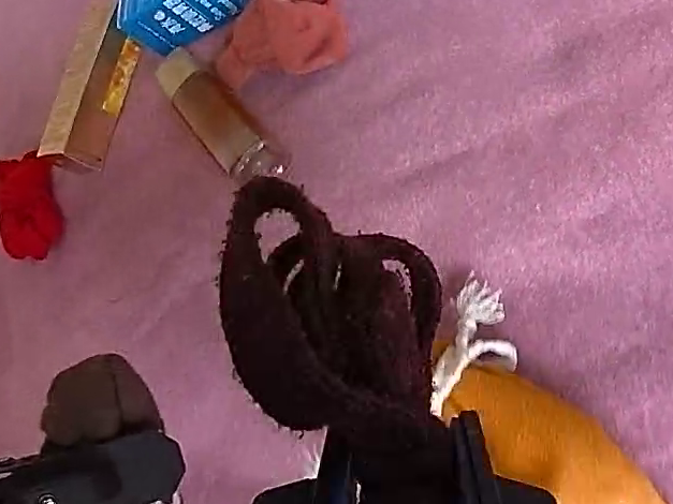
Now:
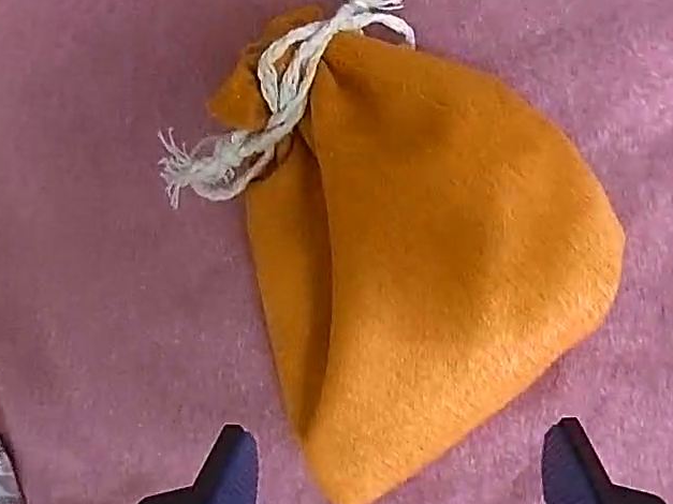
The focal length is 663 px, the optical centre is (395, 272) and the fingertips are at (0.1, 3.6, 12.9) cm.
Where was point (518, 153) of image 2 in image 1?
[608, 495]
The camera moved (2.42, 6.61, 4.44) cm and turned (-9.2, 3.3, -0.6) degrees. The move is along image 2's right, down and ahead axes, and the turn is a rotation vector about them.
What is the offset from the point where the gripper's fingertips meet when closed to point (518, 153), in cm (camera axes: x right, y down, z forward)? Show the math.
In image 1: (608, 495)
Lens distortion: too large to triangulate
Depth by eye: about 15.3 cm
Right of the camera = (x - centre x) * depth / focal length = (518 - 395) * 15.3 / 663 = 2.8 cm
Down from the camera = (y - centre y) * depth / focal length = (153 - 272) * 15.3 / 663 = -2.7 cm
From the fingertips = (right, down, depth) - fingertips = (2.8, -2.7, 15.3) - (0.1, 3.6, 12.9) = (2.7, -6.3, 2.4) cm
Would the fingertips close on that exact spot? no
